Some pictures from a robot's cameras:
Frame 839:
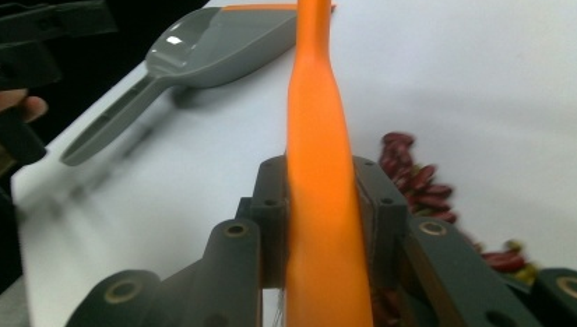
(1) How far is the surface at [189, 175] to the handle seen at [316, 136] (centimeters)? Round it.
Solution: 16
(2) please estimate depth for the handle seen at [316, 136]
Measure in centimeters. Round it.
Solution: 9
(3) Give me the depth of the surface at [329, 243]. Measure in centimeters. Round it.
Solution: 8
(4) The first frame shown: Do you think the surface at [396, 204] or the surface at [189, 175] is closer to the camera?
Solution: surface at [396, 204]
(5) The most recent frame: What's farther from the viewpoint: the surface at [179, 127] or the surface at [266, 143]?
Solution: surface at [179, 127]
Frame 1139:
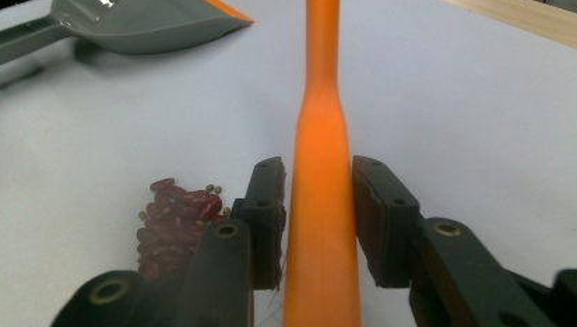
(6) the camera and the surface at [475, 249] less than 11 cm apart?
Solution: yes
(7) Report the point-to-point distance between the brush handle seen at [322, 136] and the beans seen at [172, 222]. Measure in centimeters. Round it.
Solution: 12
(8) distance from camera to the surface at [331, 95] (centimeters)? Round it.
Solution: 11
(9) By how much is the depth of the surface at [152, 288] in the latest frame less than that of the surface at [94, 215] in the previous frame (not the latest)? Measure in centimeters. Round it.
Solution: 19
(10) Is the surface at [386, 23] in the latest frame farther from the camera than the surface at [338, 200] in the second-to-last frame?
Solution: yes
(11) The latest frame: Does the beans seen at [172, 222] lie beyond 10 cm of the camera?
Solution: yes
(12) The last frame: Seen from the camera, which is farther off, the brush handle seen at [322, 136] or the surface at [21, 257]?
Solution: surface at [21, 257]
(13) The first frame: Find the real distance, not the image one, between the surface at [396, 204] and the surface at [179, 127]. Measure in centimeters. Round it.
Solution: 24
